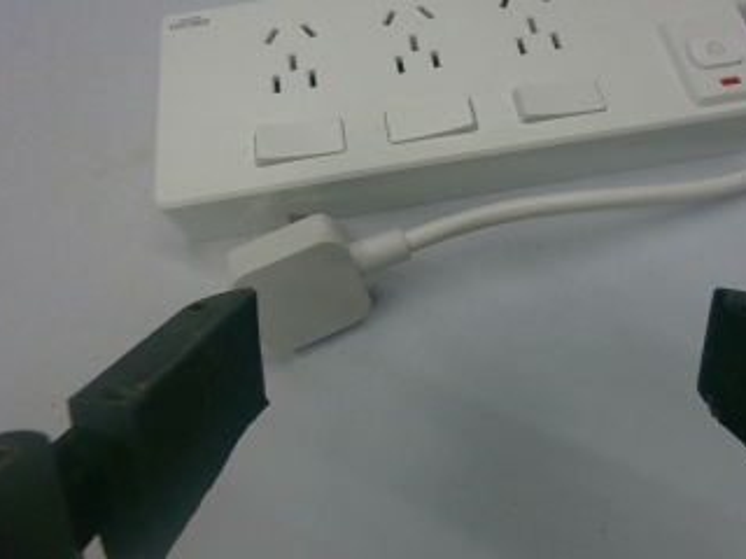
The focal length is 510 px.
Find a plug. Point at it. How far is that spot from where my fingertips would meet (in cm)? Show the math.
Where the fingertips would meet: pixel (472, 308), depth ≈ 11.2 cm
Plug: pixel (304, 269), depth ≈ 14.3 cm
Ahead = object depth - fingertip depth = 14.3 - 11.2 = 3.1 cm
Right of the fingertips ≈ -4.5 cm
Down from the fingertips ≈ -0.9 cm
Straight-line distance = sqrt(ahead^2 + right^2 + down^2) = sqrt(3.1^2 + (-4.5)^2 + (-0.9)^2) = 5.5 cm
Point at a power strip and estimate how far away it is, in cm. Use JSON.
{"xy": [367, 105], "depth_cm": 17.2}
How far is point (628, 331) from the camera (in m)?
0.166
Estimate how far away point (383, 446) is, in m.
0.154
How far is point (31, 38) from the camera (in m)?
0.224
